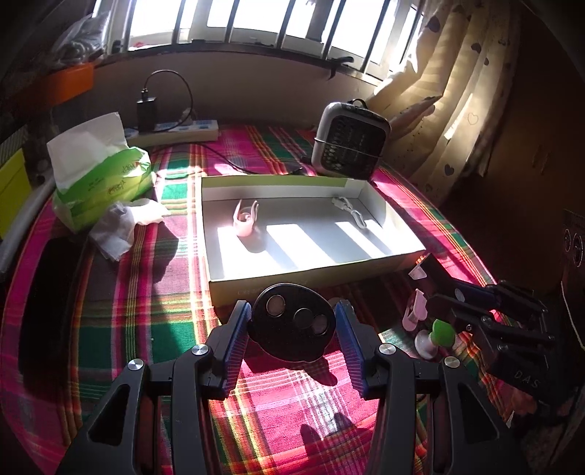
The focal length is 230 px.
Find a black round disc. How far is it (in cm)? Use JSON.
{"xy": [293, 326], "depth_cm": 11.1}
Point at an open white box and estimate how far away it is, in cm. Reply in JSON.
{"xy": [314, 272], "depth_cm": 18.3}
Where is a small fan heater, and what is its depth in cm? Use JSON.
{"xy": [349, 141], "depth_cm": 32.4}
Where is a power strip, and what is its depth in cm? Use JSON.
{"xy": [176, 130], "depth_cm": 35.5}
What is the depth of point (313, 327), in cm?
11.2
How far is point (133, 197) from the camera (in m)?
0.227
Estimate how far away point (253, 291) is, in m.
0.173
